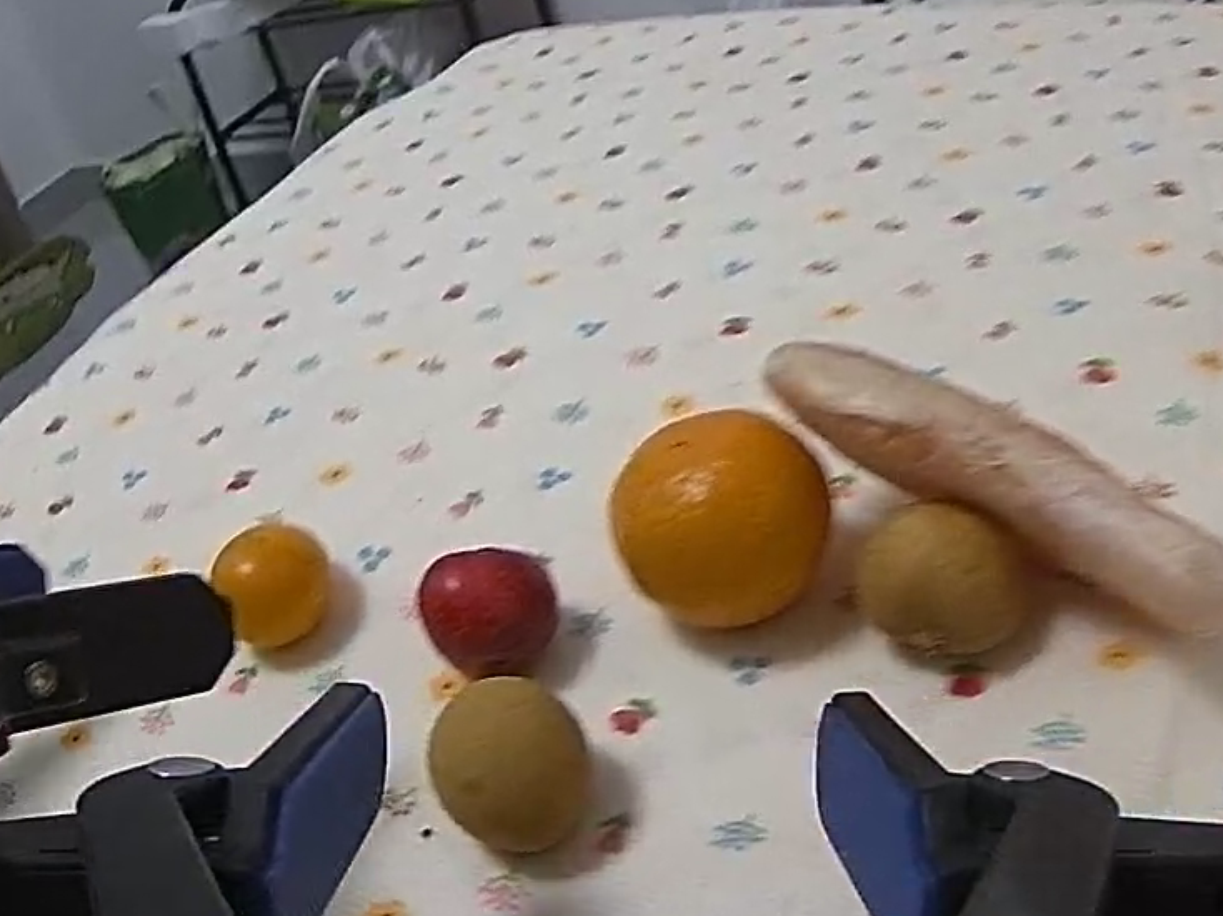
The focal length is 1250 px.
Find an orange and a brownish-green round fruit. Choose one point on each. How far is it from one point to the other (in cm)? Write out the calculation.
Orange: pixel (723, 498), depth ≈ 20.2 cm
Brownish-green round fruit: pixel (510, 755), depth ≈ 18.3 cm
Difference across the image ≈ 5.1 cm
Depth difference = 20.2 - 18.3 = 1.9 cm
Distance = sqrt(difference across the image^2 + depth difference^2) = sqrt(5.1^2 + 1.9^2) = 5.4 cm
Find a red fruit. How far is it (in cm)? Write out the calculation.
Location: (482, 605)
Edges: (417, 612), (559, 612)
Size in pixels = 559 - 417 = 142 px
Physical size ≈ 2.5 cm
Depth = focal length * physical size / size in pixels = 1250 * 2.5 / 142 = 22.0 cm
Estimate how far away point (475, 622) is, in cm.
21.2
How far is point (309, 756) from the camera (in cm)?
11.0
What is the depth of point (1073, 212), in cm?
30.6
